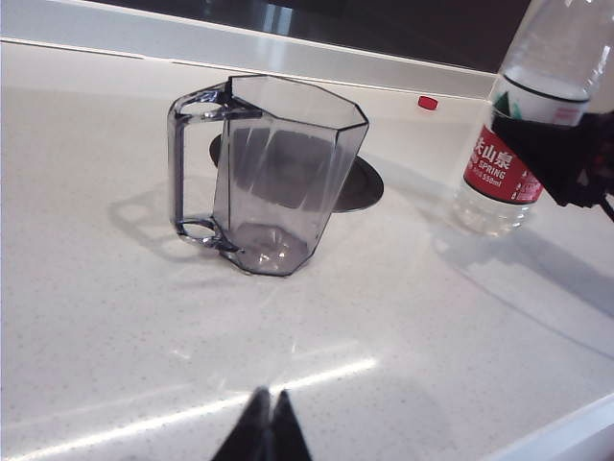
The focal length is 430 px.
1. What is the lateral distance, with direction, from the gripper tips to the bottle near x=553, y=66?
right: 7.3 inches
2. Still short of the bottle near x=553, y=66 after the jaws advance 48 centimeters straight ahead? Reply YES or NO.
NO
